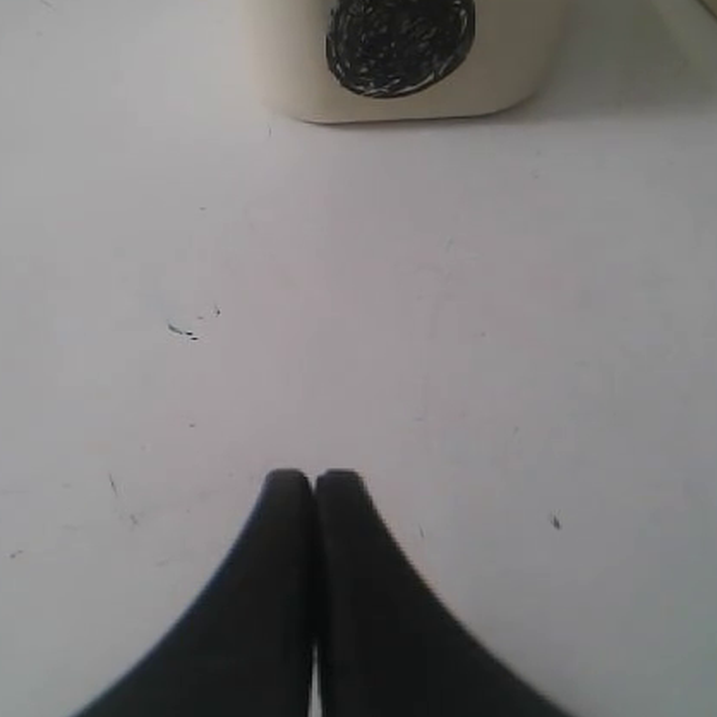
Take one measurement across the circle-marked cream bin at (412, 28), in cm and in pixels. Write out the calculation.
Physical span ≈ 15.1 cm
Edges: (246, 27), (561, 27)
Span in pixels = 561 - 246 = 315 px
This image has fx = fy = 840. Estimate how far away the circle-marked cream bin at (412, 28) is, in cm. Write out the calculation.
Distance from the camera = focal length · physical span / span in pixels = 840 · 15.1 / 315 = 40.3 cm
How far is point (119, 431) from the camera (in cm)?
28.9
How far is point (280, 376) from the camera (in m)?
0.30
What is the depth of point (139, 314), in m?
0.33
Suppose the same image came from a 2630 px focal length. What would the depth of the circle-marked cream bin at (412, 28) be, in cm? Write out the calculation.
Distance from the camera = focal length · physical span / span in pixels = 2630 · 15.1 / 315 = 126.1 cm
